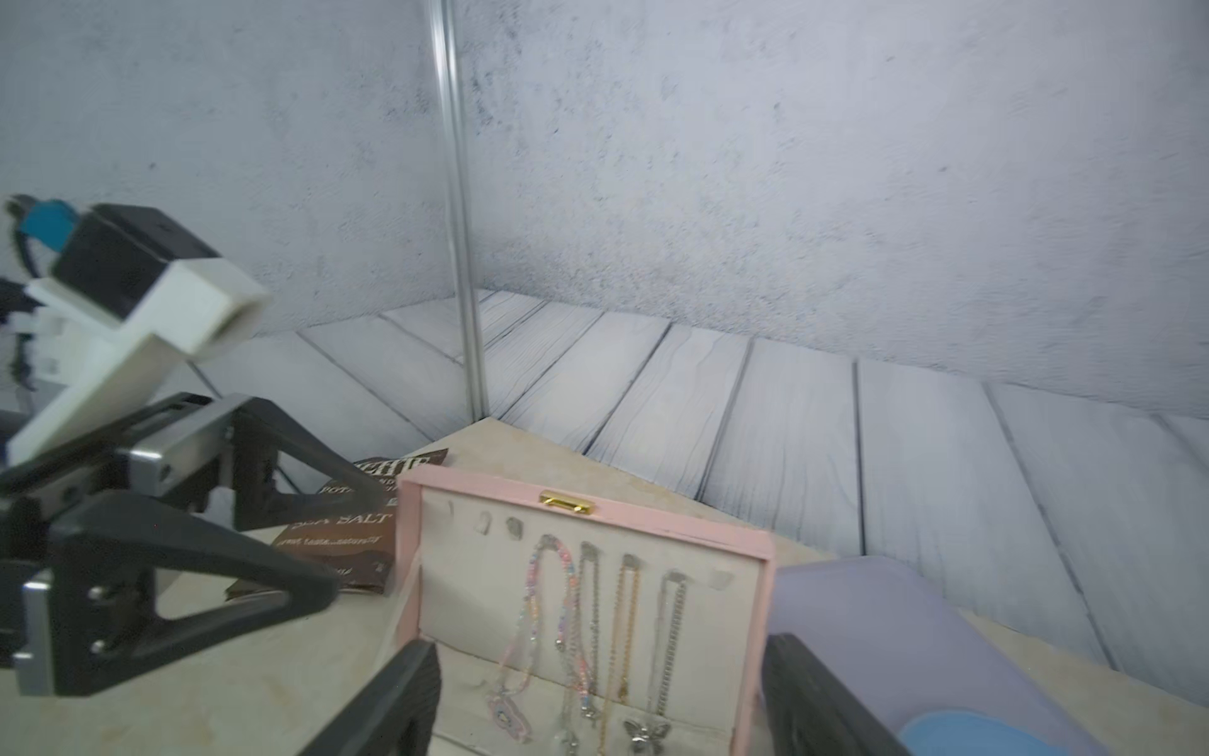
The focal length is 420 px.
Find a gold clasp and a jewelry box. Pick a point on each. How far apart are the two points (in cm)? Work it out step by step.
Gold clasp: at (556, 499), depth ≈ 25.6 cm
Jewelry box: at (518, 557), depth ≈ 27.5 cm
Difference across the image ≈ 4.7 cm
Depth difference = 27.5 - 25.6 = 1.9 cm
Distance = √(difference across the image² + depth difference²) = √(4.7² + 1.9²) = 5.1 cm
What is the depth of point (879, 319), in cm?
48.8
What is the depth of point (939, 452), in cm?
46.9
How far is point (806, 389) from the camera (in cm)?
54.6
